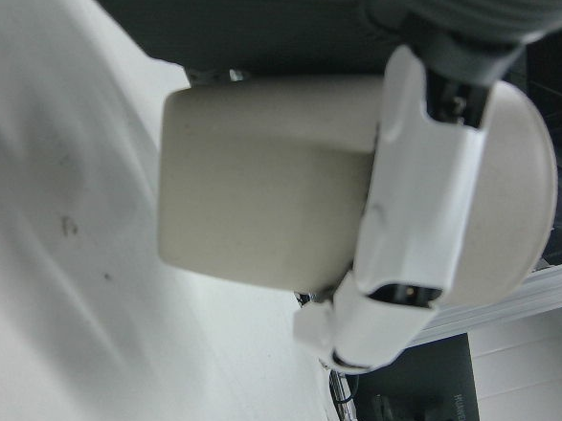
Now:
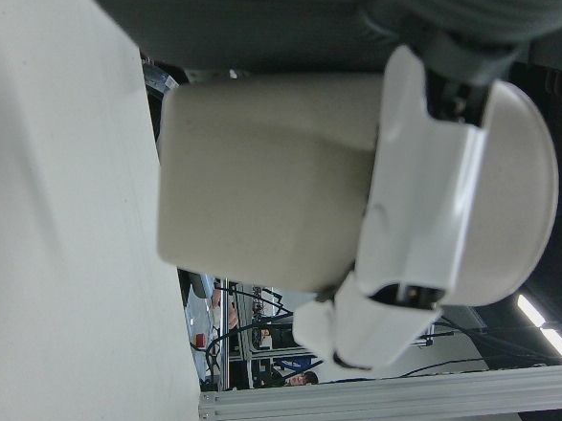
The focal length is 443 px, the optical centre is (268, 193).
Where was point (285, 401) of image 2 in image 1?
hidden
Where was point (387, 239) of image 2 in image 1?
moved
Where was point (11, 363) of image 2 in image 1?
[215, 311]
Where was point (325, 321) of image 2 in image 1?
on the gripper
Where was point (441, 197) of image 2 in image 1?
moved
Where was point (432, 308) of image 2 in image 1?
on the gripper
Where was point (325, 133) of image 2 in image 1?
moved
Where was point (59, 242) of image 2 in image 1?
hidden
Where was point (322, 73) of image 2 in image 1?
moved
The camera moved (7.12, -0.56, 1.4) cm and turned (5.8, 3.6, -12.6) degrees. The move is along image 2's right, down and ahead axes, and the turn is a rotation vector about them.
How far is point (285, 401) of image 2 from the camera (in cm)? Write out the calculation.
In image 1: hidden, so can't triangulate
Depth by eye ≈ 69.4 cm
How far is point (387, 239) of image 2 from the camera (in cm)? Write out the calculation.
In image 1: it moved, so can't triangulate
Depth by eye ≈ 7.8 cm
